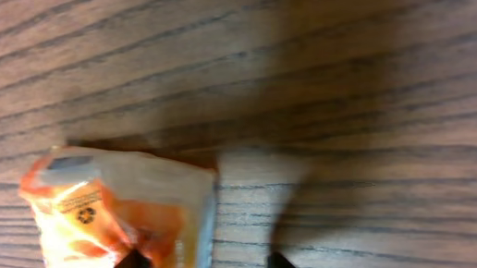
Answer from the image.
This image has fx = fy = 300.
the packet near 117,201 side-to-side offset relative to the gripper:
0.025 meters to the left
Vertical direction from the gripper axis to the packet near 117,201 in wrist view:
up
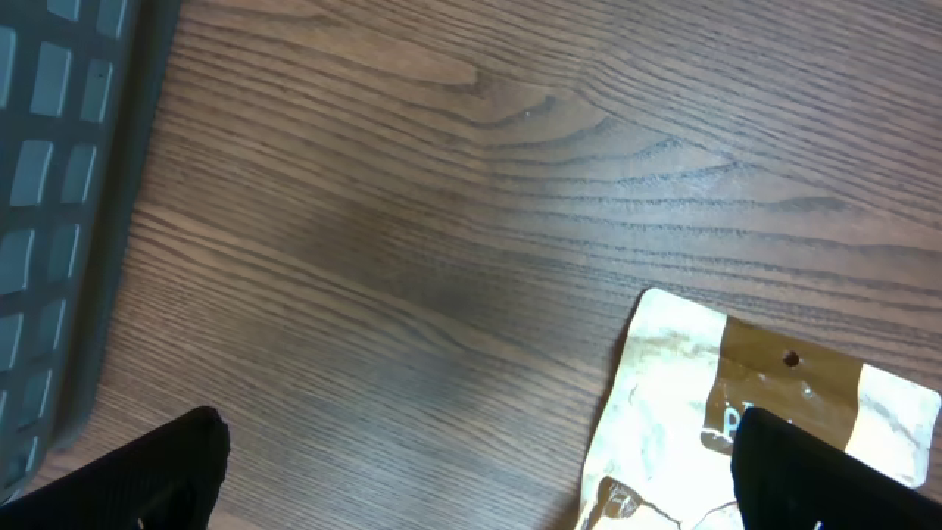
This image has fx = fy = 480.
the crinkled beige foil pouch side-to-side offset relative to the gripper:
0.121 meters to the right
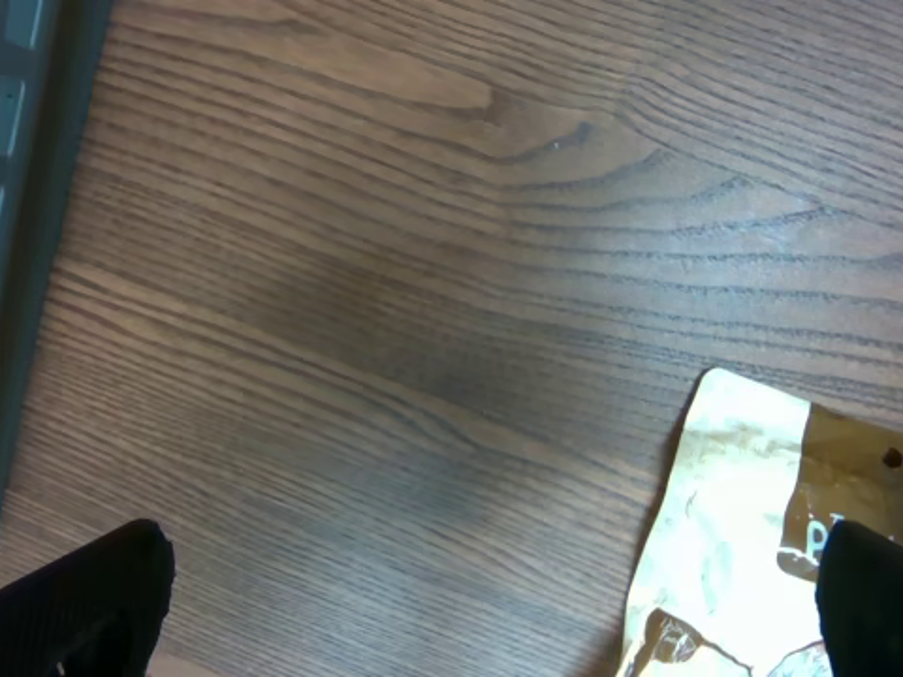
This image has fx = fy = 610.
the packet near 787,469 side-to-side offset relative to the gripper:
0.121 meters to the right
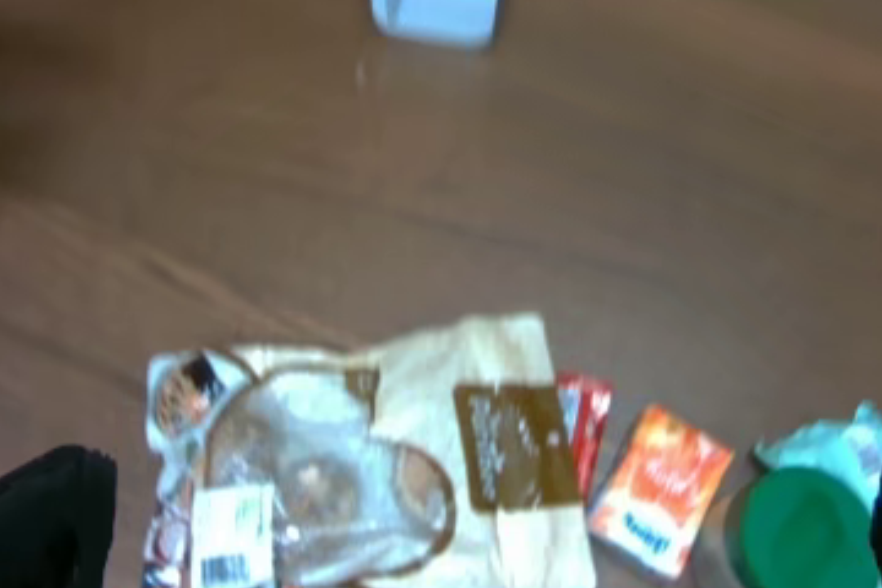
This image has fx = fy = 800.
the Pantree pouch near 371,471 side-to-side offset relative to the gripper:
0.069 meters to the left
